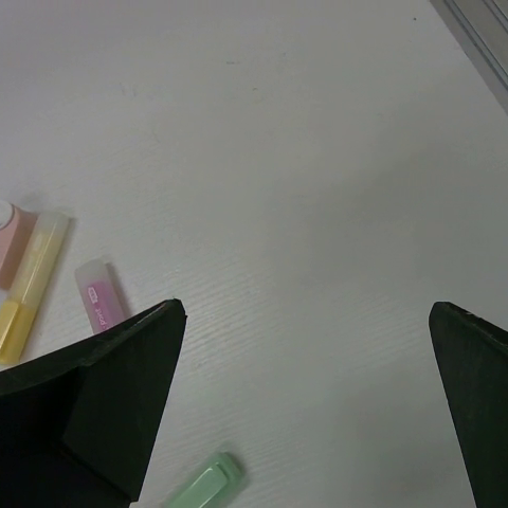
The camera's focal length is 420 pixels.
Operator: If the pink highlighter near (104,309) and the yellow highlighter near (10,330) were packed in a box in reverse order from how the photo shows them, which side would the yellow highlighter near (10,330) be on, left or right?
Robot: Right.
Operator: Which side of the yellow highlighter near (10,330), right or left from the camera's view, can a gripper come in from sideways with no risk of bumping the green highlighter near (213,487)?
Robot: Left.
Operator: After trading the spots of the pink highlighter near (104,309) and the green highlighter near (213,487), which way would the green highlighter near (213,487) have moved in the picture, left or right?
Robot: Left.
